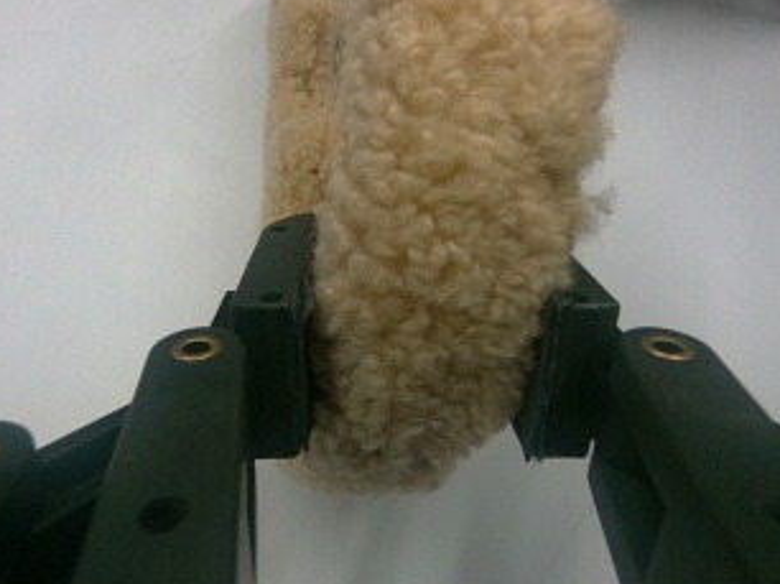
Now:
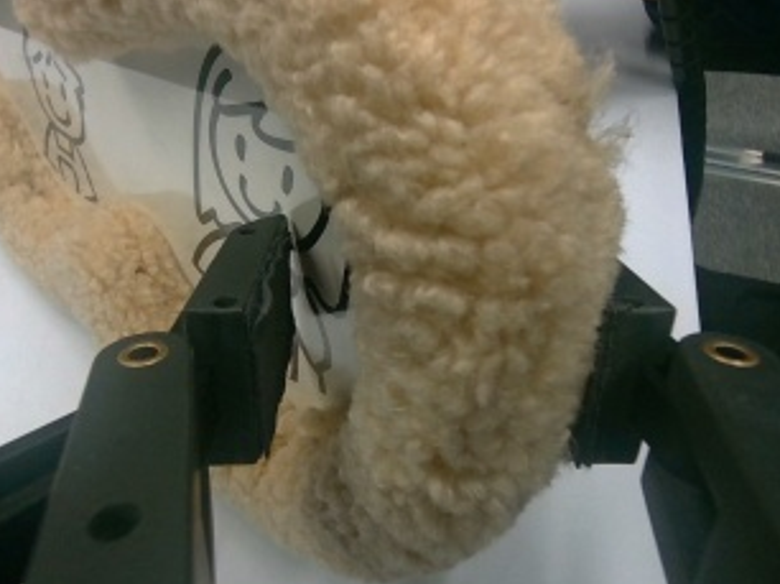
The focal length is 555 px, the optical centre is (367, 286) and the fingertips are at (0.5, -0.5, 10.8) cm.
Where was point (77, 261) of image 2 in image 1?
[279, 142]
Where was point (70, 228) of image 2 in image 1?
[293, 118]
